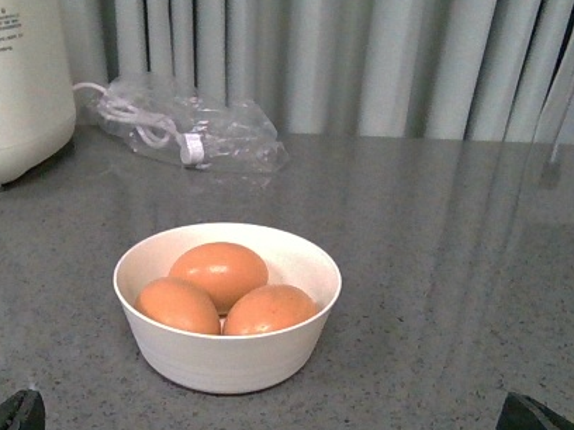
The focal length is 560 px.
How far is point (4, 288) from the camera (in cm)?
37.2
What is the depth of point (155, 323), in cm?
25.7
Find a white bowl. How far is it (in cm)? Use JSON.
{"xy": [217, 364], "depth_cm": 26.1}
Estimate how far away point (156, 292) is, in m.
0.287
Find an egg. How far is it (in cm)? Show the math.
Pixel: (269, 308)
Opposite edges: (227, 317), (311, 300)
Size in the image = √((311 − 227)² + (317 − 300)²) = 86 px
Real size ≈ 4.3 cm
Distance from the camera = focal length × real size / size in the image = 560 × 4.3 / 86 = 28.0 cm
